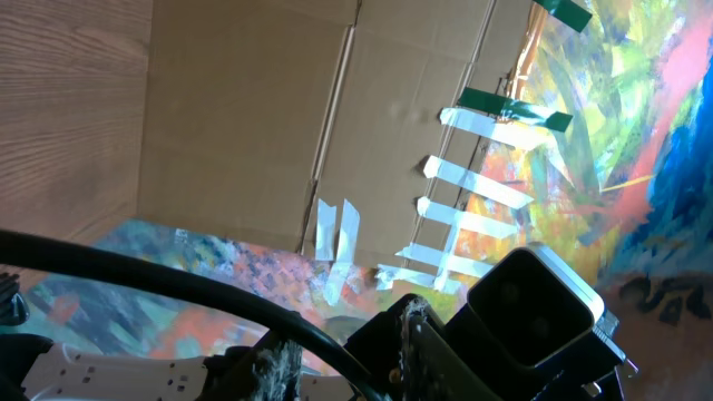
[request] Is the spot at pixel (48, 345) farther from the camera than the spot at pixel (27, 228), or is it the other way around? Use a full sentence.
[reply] Of the spot at pixel (48, 345) and the spot at pixel (27, 228), the camera is farther from the spot at pixel (27, 228).
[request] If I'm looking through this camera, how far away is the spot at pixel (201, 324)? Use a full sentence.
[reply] The estimated depth of the spot at pixel (201, 324) from the camera is 1.078 metres.
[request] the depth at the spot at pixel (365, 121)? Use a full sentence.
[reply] The spot at pixel (365, 121) is at a depth of 0.912 metres.
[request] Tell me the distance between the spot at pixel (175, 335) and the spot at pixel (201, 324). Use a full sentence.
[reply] The direct distance between the spot at pixel (175, 335) and the spot at pixel (201, 324) works out to 0.086 metres.
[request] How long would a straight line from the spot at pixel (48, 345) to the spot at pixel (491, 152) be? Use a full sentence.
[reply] From the spot at pixel (48, 345) to the spot at pixel (491, 152) it is 0.949 metres.
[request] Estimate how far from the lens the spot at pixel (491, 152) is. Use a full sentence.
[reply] The z-distance from the camera to the spot at pixel (491, 152) is 0.967 metres.
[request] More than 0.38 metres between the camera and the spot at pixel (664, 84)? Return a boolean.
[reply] true
